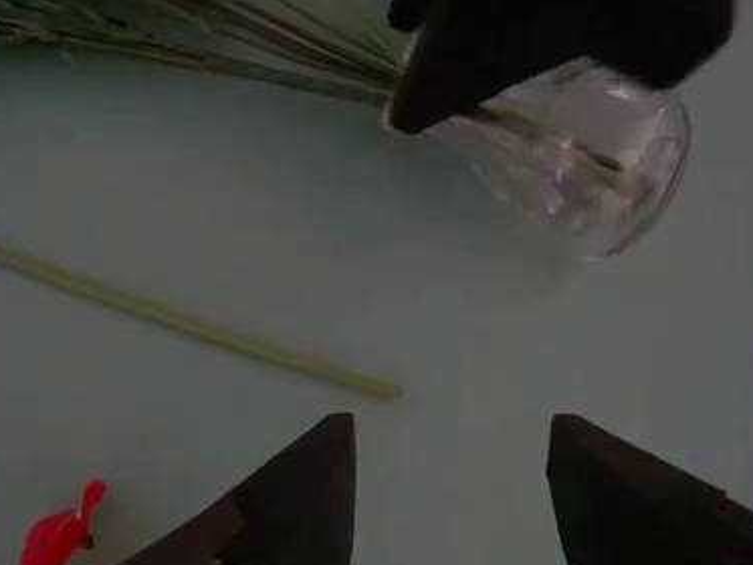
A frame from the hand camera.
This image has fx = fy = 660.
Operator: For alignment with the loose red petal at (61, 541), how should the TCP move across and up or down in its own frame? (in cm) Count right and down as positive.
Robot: (-11.3, 7.2)
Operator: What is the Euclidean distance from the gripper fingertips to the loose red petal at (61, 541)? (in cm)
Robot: 15.1
